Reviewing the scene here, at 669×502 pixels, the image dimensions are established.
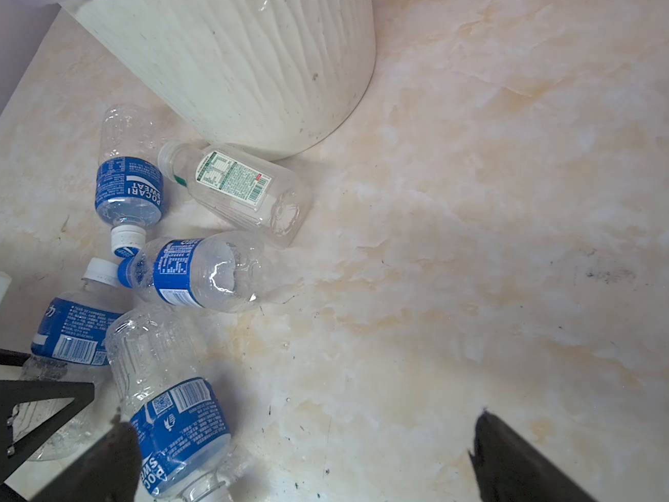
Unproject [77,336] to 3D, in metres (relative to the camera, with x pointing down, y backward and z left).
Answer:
(0.068, -0.276, 0.218)

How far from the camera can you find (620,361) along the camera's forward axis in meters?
0.23

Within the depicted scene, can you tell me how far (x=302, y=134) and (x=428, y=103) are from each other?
0.395 ft

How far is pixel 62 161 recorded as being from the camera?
446 millimetres

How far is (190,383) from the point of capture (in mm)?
253

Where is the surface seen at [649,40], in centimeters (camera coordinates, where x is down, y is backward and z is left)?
(-15.7, -29.0, -24.8)

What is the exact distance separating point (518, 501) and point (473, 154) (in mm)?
261

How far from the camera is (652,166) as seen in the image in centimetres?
26.2

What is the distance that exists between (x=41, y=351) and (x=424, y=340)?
0.31 meters

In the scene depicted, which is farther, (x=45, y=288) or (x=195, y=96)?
(x=45, y=288)

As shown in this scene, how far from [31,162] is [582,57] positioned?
26.53 inches

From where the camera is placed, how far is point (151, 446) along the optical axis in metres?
0.22

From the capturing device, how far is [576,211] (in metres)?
0.27

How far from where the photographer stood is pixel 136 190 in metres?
0.32

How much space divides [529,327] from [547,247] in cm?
5.7

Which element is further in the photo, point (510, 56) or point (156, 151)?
point (156, 151)

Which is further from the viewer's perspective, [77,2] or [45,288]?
[45,288]

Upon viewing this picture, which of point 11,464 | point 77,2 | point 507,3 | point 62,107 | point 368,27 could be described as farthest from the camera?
point 62,107

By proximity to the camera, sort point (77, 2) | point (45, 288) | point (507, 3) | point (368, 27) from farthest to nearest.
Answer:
point (45, 288) → point (507, 3) → point (368, 27) → point (77, 2)

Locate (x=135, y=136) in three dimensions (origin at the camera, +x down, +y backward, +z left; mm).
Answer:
(-117, -355, 219)

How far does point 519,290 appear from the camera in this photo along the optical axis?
25.8cm

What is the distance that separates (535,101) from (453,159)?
7.9cm

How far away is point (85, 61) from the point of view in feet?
1.68
